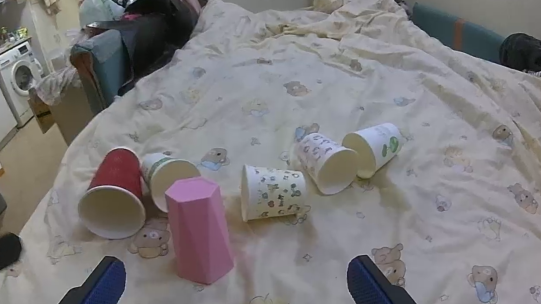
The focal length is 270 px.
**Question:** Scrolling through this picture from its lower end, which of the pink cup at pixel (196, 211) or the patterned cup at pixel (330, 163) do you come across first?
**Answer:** The pink cup.

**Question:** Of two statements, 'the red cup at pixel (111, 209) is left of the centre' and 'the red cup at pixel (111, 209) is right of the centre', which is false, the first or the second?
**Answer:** The second.

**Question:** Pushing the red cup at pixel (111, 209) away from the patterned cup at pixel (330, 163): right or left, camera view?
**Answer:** Left.

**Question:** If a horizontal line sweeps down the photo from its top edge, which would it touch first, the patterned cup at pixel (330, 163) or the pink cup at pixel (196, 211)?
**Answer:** The patterned cup.

